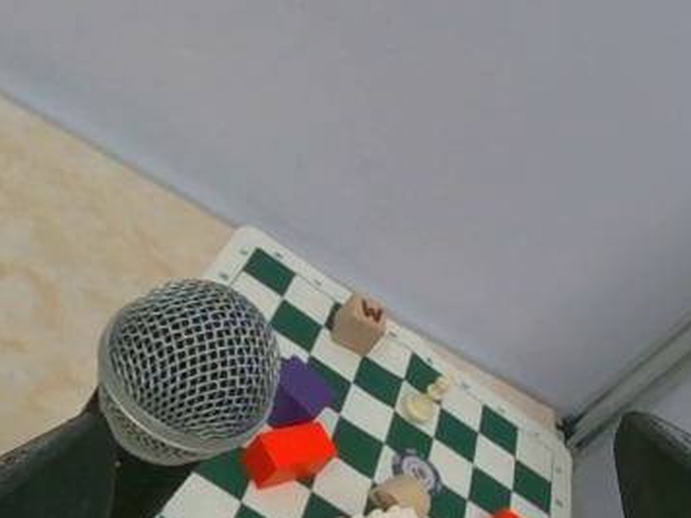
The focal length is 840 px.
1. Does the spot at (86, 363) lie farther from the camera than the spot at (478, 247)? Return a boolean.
false
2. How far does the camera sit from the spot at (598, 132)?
roughly 61.8 centimeters
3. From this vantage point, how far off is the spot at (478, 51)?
roughly 59.6 centimeters
